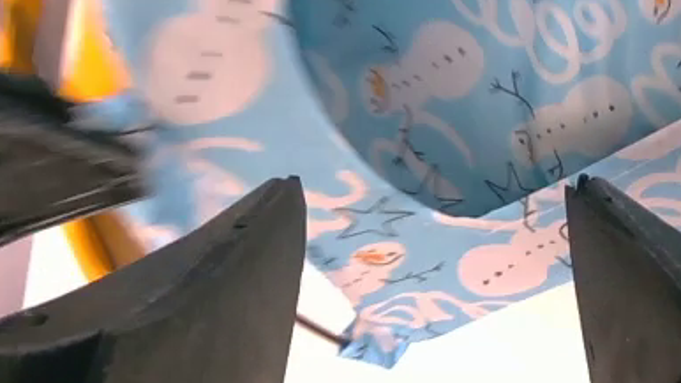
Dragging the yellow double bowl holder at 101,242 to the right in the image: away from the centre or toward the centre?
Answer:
toward the centre
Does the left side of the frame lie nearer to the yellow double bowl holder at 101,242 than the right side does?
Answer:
yes
